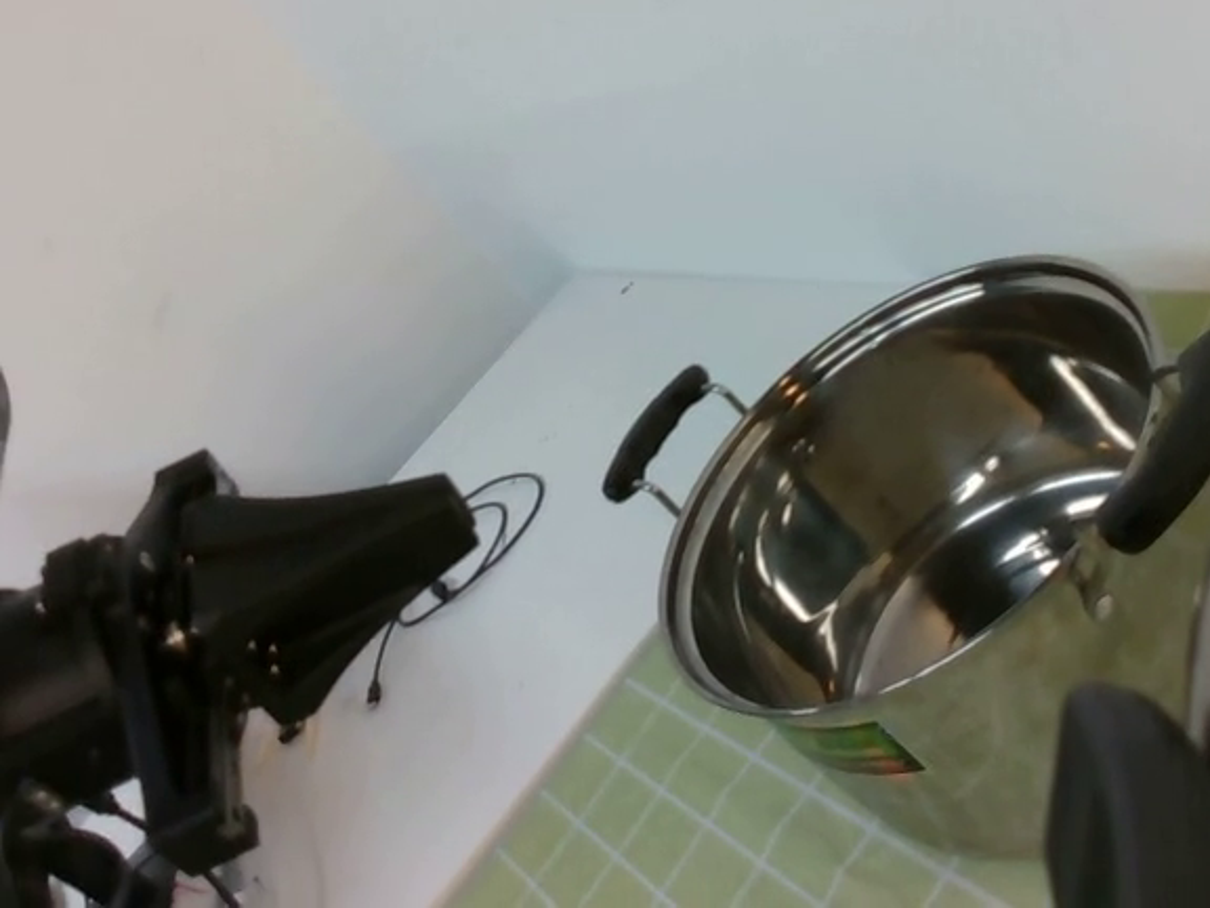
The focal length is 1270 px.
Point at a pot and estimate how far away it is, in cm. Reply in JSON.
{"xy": [946, 530], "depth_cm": 62.9}
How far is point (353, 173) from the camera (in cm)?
140.1
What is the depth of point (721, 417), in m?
0.933
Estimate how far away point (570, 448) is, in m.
1.077
